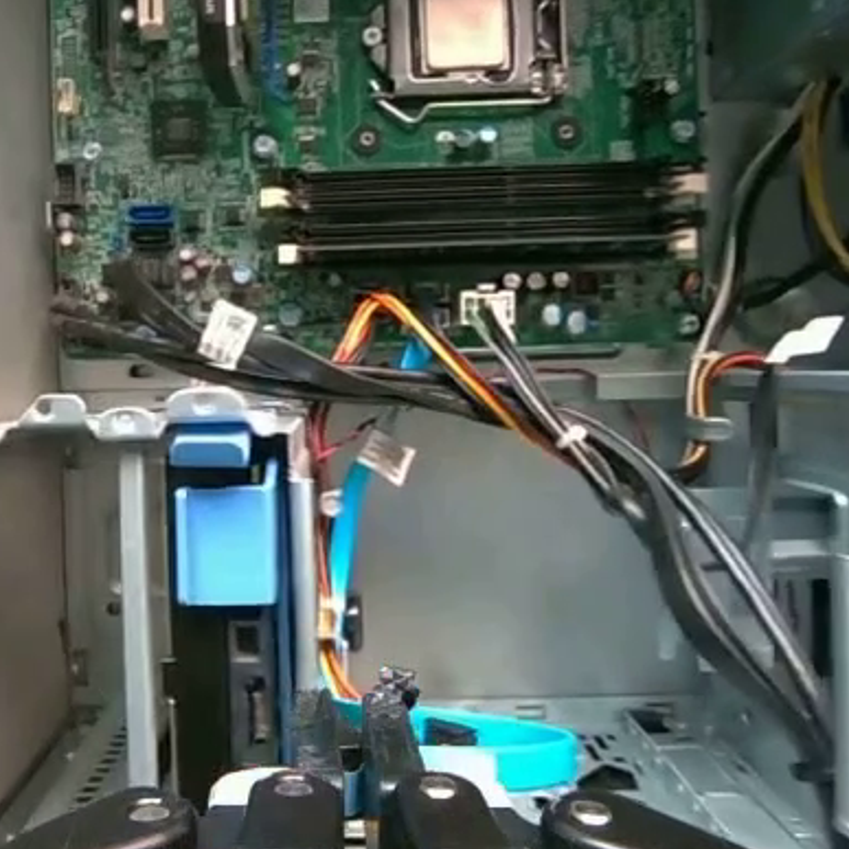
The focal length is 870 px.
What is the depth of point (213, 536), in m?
0.192
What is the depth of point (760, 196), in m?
0.325
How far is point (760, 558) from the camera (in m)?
0.262
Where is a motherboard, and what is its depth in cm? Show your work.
Pixel: (352, 71)
Endpoints: (53, 100), (698, 100)
Size in pixels = 698 - 53 = 645 px
Actual size: about 24.3 cm
Distance = focal length * actual size / size in pixels = 870 * 24.3 / 645 = 32.8 cm
